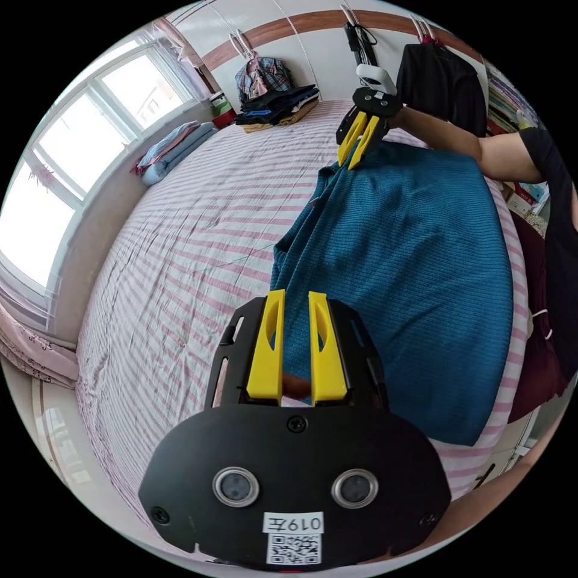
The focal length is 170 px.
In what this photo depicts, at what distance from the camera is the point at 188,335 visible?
31.0cm

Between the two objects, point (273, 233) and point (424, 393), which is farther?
point (273, 233)

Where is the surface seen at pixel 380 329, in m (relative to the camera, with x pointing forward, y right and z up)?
(0.195, 0.112, -0.045)

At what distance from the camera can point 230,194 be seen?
42.3cm

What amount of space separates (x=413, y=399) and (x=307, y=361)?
0.493ft

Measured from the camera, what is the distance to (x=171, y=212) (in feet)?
1.766

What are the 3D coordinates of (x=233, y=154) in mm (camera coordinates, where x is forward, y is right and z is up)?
(561, -254, 602)

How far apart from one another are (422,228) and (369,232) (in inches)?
3.55

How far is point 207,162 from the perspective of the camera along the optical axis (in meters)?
0.630

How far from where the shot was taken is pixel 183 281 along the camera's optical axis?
36.5cm

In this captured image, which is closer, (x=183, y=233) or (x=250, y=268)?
(x=250, y=268)

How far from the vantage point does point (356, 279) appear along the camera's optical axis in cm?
22.2

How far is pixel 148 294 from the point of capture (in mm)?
411

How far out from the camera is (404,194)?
0.240 metres

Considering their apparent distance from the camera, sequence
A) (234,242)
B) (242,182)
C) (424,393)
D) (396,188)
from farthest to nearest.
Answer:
(242,182) > (234,242) > (396,188) > (424,393)

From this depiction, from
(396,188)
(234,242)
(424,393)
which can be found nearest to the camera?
(424,393)

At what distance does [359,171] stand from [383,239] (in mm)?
191

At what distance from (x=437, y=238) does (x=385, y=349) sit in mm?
191

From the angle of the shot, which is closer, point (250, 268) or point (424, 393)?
point (424, 393)

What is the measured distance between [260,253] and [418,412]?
0.351 meters

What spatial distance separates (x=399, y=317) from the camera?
19.5 centimetres

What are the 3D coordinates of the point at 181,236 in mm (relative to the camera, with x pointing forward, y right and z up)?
(435, -339, 172)

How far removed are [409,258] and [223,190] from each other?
53.1cm
